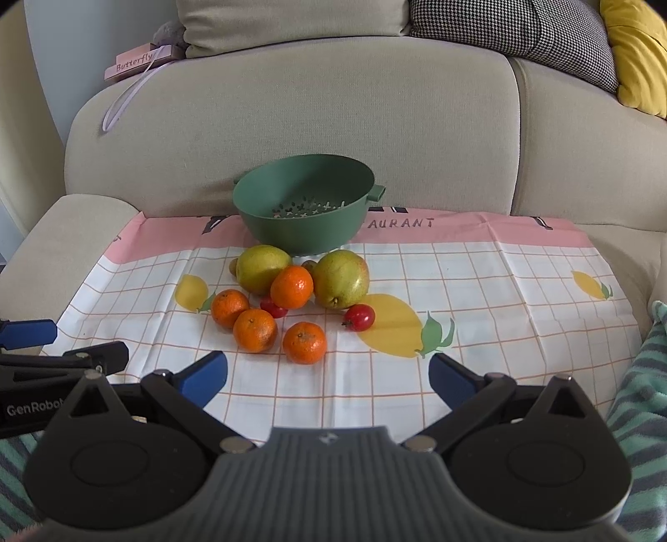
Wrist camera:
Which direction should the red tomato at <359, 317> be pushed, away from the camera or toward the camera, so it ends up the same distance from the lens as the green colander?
away from the camera
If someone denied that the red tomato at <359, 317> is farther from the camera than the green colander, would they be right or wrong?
right
